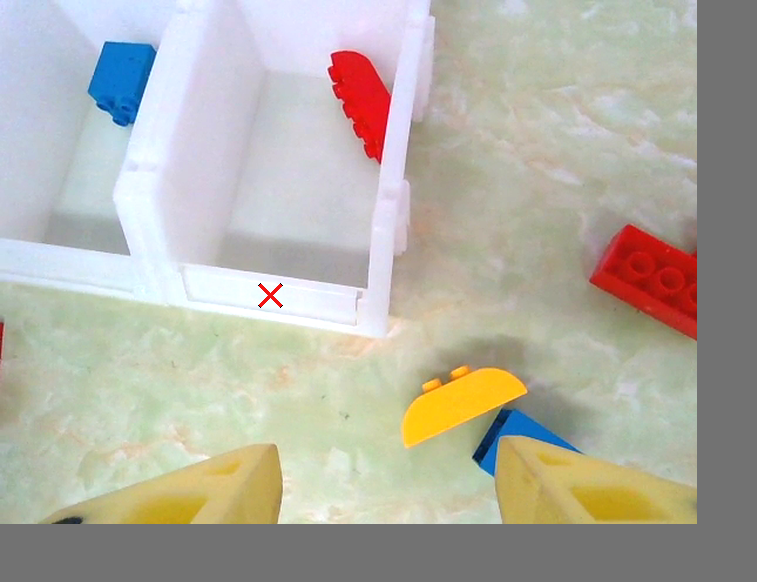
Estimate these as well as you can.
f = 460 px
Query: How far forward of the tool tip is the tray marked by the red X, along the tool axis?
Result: 137 mm
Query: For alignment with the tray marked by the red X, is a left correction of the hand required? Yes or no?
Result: yes
